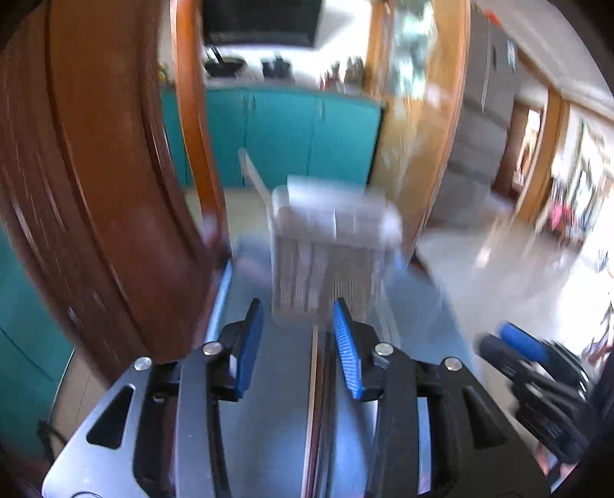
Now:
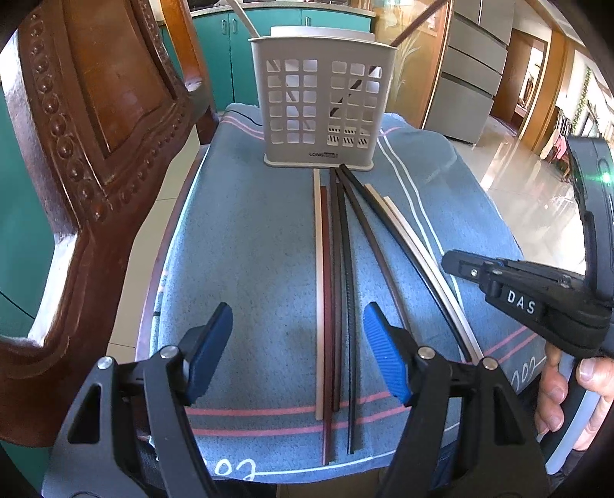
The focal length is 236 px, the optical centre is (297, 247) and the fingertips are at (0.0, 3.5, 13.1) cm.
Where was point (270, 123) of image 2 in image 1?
[280, 292]
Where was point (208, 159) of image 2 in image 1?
[223, 309]
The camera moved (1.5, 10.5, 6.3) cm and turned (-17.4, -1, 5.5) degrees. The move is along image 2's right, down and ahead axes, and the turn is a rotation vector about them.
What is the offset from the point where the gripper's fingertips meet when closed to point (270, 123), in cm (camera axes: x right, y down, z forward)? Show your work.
Same point in image 1: (280, 292)
Lens distortion: too large to triangulate
Estimated depth ≈ 23.3 cm
Right of the camera ≈ -3.0 cm
Down from the camera ≈ -13.6 cm
Offset = (right, down, depth) - fingertips = (-3.0, -13.6, 23.3) - (0.0, 3.5, 13.1) = (-3.0, -17.1, 10.2) cm
Would the fingertips close on that exact spot? no
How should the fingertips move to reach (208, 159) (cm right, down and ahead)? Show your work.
Same point in image 1: (223, 309)
Lens distortion: too large to triangulate
Estimated depth ≈ 23.6 cm
Right of the camera ≈ -9.9 cm
Down from the camera ≈ -9.8 cm
Offset = (right, down, depth) - fingertips = (-9.9, -9.8, 23.6) - (0.0, 3.5, 13.1) = (-9.9, -13.3, 10.5) cm
Would the fingertips close on that exact spot? no
